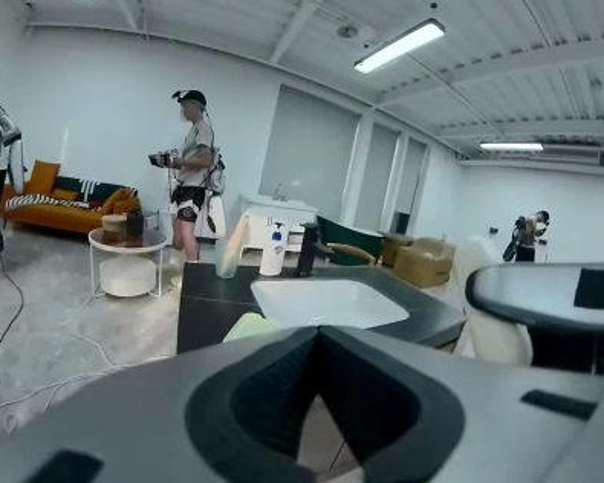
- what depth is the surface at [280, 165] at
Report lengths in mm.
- 3251 millimetres
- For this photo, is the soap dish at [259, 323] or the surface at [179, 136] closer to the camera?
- The soap dish at [259, 323]
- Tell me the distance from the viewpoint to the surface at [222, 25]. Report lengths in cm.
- 199.5 centimetres
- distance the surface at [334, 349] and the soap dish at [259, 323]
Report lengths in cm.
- 36.8 centimetres
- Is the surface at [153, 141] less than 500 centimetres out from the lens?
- Yes
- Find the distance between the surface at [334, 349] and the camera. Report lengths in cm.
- 9.7 centimetres
